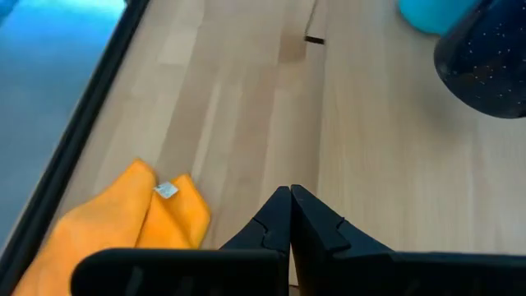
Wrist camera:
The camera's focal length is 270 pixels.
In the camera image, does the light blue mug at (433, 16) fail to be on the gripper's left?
yes
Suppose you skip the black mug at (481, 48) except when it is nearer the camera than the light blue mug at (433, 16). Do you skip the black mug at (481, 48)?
no
